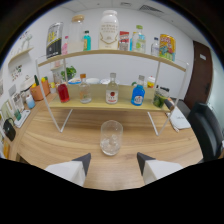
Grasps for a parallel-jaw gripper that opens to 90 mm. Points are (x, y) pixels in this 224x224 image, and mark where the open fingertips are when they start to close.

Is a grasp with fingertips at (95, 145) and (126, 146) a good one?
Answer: No

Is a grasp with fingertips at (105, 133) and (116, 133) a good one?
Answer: No

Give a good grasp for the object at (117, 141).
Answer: [[97, 133], [125, 135]]

